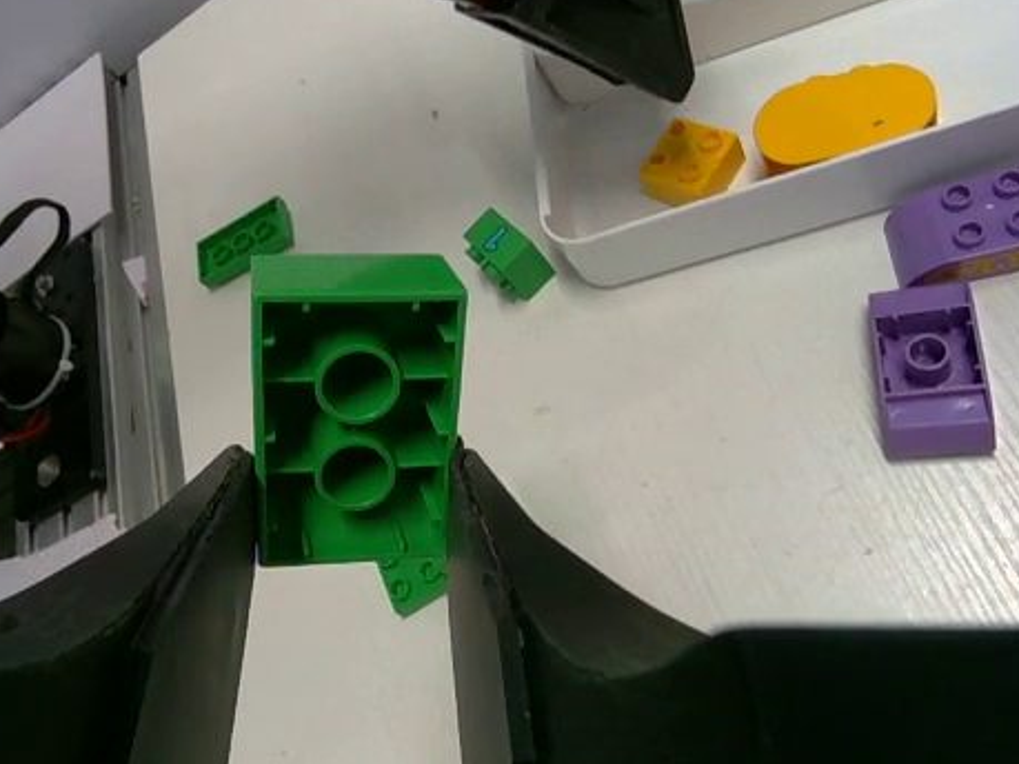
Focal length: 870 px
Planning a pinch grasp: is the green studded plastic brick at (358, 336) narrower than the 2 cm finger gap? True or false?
False.
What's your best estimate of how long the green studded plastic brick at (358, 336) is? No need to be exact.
5 cm.
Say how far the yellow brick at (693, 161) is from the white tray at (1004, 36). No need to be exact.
13 cm.
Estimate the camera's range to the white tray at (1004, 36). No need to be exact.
34 cm.
